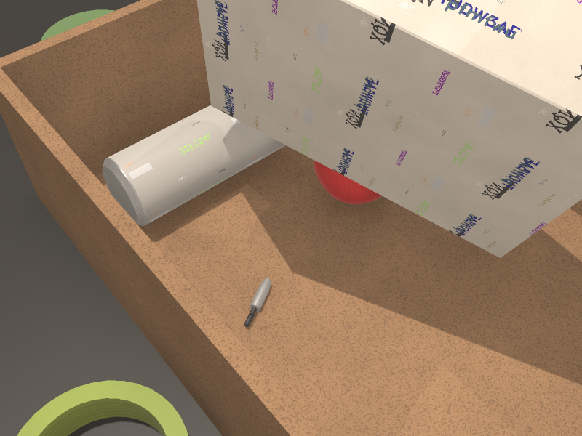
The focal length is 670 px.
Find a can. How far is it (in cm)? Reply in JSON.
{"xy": [182, 163], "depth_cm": 45.3}
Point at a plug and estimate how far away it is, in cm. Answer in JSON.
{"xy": [258, 300], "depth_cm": 42.5}
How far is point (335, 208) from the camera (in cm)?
48.3
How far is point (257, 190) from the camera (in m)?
0.496
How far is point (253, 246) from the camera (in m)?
0.462
